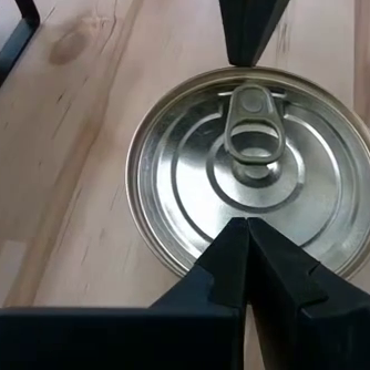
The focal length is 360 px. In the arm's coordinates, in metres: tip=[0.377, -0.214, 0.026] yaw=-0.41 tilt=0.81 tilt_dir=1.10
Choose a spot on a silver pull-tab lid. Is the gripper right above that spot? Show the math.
Silver pull-tab lid: pixel (253, 171)
Where the gripper would land: (237, 262)
Offset right in the image ≈ 0.003 m
Offset up in the image ≈ 0.022 m
Image right, in the arm's axes = (cos(yaw), sin(yaw)) = (cos(-0.41), sin(-0.41)) = (0.917, -0.399)
Image up, in the arm's axes = (-sin(yaw), cos(yaw)) = (0.399, 0.917)
Move = offset right * image right + offset up * image up = 0.003 * (0.917, -0.399) + 0.022 * (0.399, 0.917) = (0.012, 0.019) m
New position = tip + move = (0.377, -0.214) + (0.012, 0.019) = (0.389, -0.195) m
Distance to move = sqrt(0.012^2 + 0.019^2) = 0.022 m
Lined up (within 0.02 m)? 0.022 >= 0.02, so no
